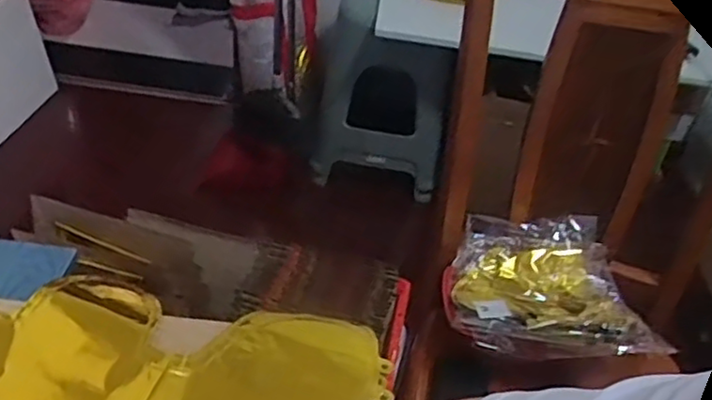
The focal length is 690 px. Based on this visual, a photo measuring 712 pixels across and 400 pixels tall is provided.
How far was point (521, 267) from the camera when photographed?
107.5 cm

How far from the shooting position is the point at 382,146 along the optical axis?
2154 millimetres

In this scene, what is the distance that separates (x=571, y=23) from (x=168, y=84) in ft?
5.862

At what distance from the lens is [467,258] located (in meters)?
1.089

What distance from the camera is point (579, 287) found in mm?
1089

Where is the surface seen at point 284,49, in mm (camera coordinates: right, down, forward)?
(-209, -439, 1996)

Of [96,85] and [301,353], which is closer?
[301,353]

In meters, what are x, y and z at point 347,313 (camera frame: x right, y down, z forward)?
(-0.012, 0.156, 0.947)

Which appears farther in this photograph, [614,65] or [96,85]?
[96,85]

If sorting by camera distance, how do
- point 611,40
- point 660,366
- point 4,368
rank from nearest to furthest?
point 4,368 → point 660,366 → point 611,40

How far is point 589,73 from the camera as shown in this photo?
43.07 inches

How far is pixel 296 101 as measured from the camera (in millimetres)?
2071

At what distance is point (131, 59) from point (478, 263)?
1917 millimetres

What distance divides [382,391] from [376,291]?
17.62 inches

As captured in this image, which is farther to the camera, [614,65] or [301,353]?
[614,65]

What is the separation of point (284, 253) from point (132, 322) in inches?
17.44

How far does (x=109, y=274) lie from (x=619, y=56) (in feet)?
2.755

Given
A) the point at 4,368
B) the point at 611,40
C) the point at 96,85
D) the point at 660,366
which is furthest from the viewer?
the point at 96,85

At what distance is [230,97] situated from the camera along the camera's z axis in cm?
237.4

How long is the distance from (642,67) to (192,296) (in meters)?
0.809

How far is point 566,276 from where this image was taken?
110.0 cm

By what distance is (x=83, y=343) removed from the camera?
521mm

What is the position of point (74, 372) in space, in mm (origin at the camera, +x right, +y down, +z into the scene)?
(-203, 125, 496)
